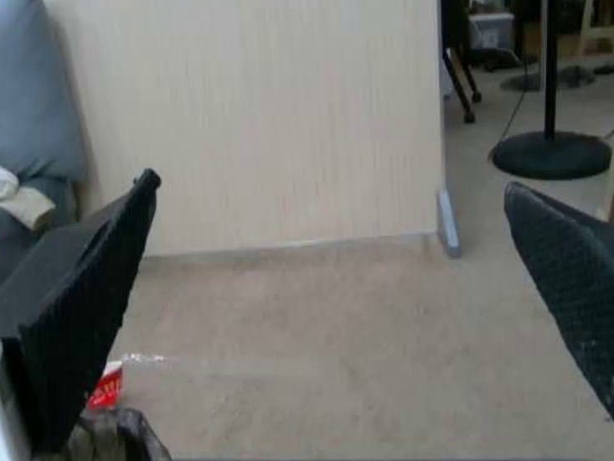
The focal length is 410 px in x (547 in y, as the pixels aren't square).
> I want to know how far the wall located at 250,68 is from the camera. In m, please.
Along the camera's viewing axis, the wall located at 250,68 is 1.17 meters out.
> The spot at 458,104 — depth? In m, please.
The spot at 458,104 appears at a camera distance of 2.51 meters.
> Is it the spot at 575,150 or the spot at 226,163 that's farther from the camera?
Given the spot at 575,150 and the spot at 226,163, the farther one from the lens is the spot at 575,150.
